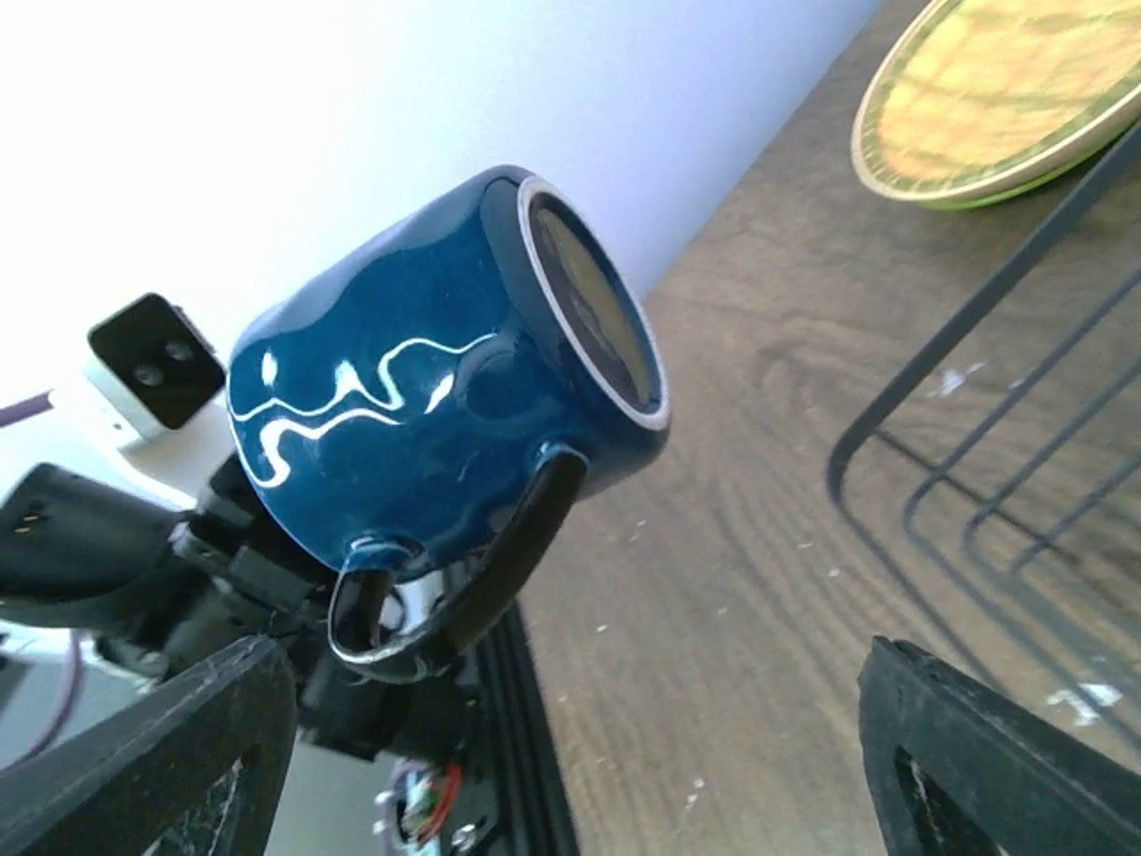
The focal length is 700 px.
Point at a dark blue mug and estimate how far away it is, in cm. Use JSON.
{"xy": [460, 382], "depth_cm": 14.4}
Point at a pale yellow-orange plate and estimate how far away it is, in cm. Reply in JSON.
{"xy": [995, 93], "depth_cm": 39.2}
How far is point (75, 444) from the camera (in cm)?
63.8
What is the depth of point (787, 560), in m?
0.385
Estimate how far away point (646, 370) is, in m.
0.183
